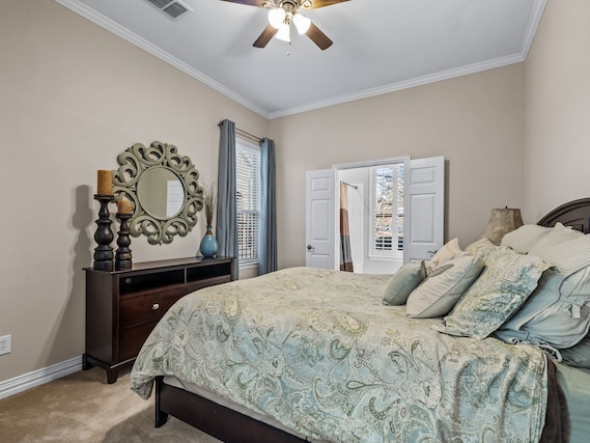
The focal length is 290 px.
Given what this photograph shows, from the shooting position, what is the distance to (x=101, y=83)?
2646mm

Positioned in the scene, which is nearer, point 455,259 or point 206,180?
point 455,259

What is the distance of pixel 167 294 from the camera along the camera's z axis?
2631 millimetres

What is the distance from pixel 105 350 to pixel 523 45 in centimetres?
471

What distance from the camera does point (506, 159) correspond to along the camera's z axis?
3.13 m

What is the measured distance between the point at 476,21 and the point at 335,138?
2011 mm

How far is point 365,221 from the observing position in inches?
220

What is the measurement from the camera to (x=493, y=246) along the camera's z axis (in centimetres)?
186

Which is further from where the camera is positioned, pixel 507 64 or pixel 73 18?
pixel 507 64

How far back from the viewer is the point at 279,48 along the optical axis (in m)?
3.03

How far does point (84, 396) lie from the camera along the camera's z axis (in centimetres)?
203

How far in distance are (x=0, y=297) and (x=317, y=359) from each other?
2315 mm

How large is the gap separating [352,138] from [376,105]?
20.8 inches

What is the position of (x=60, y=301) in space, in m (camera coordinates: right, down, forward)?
(-1.86, 0.64, 2.35)

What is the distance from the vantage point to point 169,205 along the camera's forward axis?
320cm

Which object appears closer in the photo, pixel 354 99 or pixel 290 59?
pixel 290 59

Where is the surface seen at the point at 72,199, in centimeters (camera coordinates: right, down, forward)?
(-183, -18, 243)

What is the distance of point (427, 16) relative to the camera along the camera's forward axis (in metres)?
2.52

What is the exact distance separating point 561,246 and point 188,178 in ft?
10.7

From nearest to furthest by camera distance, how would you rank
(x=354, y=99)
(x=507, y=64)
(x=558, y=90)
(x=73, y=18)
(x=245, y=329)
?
(x=245, y=329) < (x=558, y=90) < (x=73, y=18) < (x=507, y=64) < (x=354, y=99)

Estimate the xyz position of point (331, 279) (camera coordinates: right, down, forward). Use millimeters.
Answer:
(288, 459, 2294)

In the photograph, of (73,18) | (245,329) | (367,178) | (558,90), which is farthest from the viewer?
(367,178)

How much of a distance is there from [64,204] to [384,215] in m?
4.71
